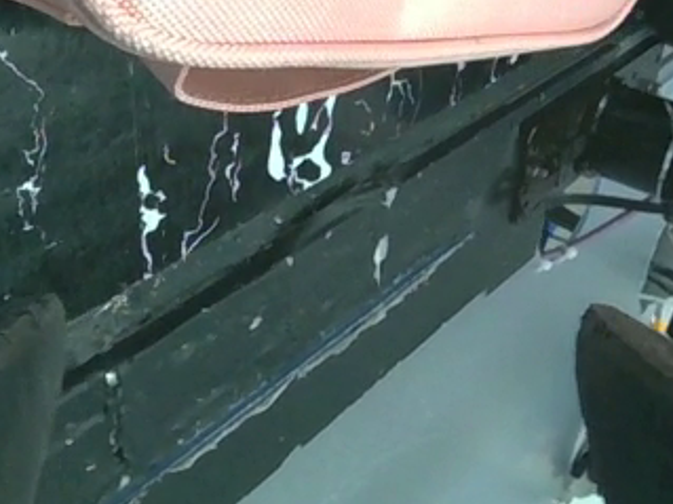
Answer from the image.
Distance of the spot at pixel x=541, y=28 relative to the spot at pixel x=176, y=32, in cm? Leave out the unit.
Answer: 14.1
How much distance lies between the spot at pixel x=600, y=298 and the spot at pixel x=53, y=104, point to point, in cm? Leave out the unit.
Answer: 63.6
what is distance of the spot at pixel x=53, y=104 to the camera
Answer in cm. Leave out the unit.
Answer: 26.1
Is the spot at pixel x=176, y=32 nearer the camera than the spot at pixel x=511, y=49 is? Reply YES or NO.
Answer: YES.
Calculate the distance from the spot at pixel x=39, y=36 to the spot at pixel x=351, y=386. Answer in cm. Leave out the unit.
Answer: 28.3
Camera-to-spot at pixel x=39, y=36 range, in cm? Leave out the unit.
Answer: 24.7
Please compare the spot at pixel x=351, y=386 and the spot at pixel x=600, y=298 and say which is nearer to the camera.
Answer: spot at pixel x=351, y=386
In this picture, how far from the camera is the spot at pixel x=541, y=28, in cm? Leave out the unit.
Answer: 26.0
